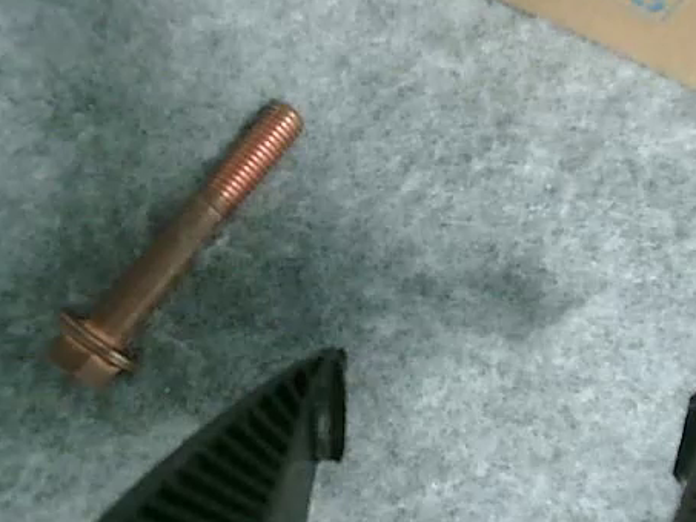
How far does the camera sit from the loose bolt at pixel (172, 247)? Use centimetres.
15.3 centimetres
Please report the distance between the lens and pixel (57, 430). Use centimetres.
15.3 centimetres
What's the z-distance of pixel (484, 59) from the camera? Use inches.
6.6 inches
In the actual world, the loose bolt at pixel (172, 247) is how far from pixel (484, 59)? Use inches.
3.4 inches
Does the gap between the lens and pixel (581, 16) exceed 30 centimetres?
no
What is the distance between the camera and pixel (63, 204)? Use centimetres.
16.1 centimetres
